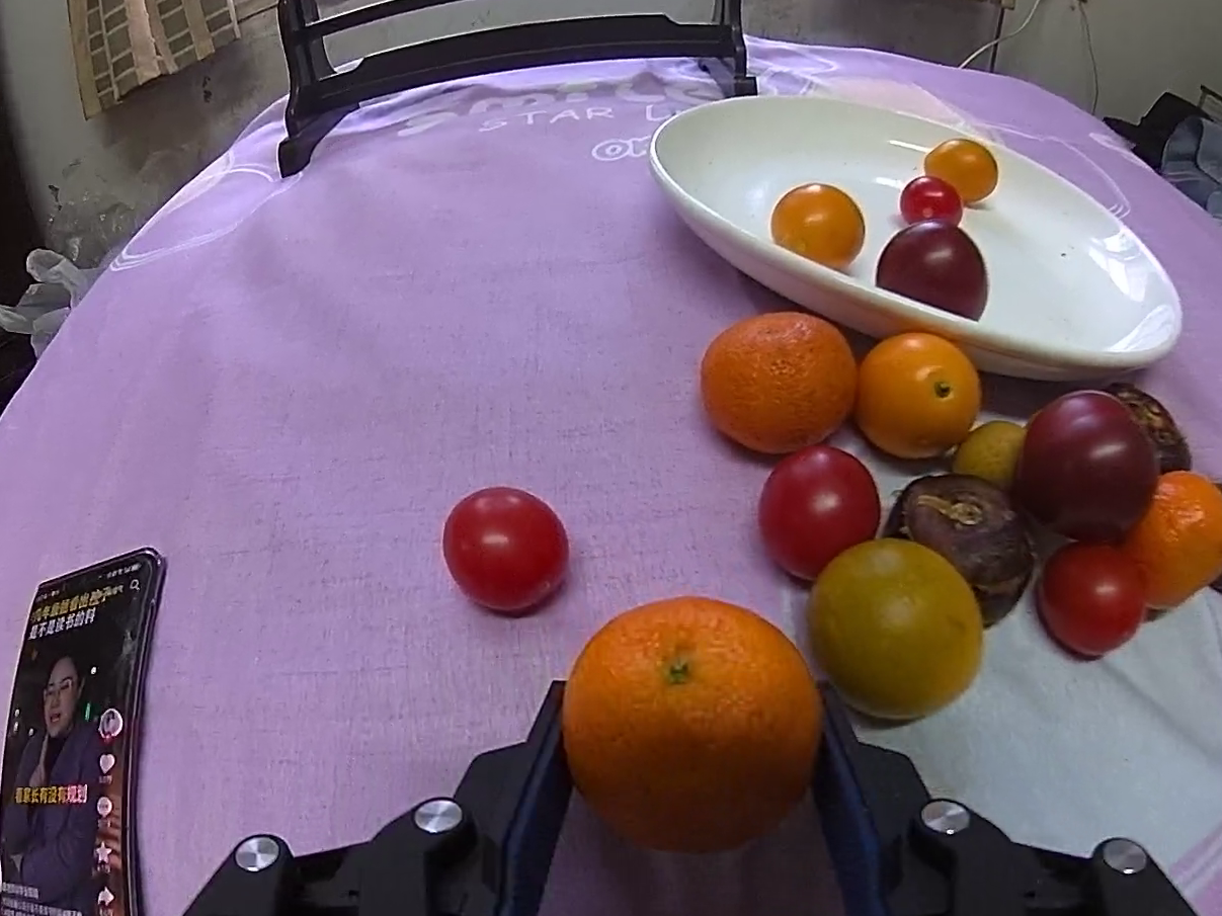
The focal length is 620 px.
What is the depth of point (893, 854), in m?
0.07
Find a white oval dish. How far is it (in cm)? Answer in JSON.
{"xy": [1084, 314], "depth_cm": 23.2}
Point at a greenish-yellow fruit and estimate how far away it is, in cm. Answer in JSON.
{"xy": [893, 627], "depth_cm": 11.4}
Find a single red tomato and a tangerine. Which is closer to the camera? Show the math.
Single red tomato: pixel (503, 547), depth ~ 13.4 cm
Tangerine: pixel (693, 722), depth ~ 8.9 cm
Depths: 8.9 < 13.4
Closer to the camera: tangerine
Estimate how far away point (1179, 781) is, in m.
0.12
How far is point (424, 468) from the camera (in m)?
0.17
